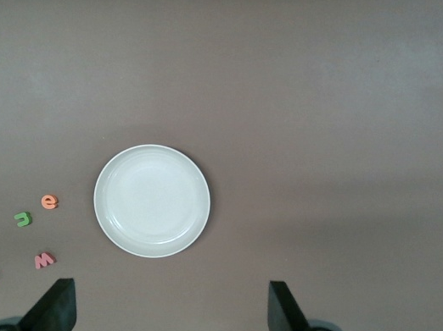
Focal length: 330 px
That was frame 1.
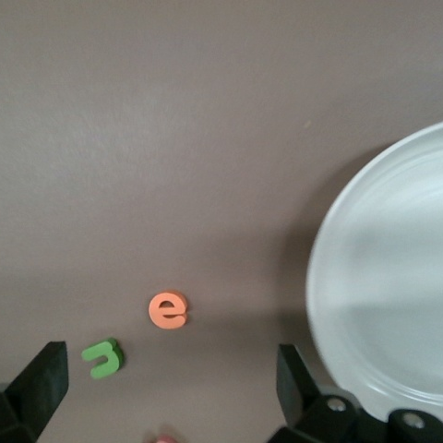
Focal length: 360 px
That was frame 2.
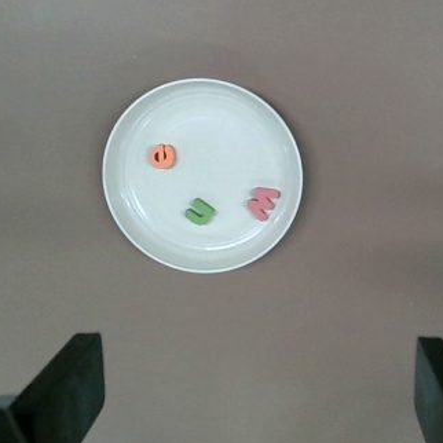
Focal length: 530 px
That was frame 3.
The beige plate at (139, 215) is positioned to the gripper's left.
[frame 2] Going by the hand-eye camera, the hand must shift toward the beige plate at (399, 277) up.
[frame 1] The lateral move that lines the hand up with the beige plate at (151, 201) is 63 mm to the left.
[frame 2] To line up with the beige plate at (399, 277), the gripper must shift right.
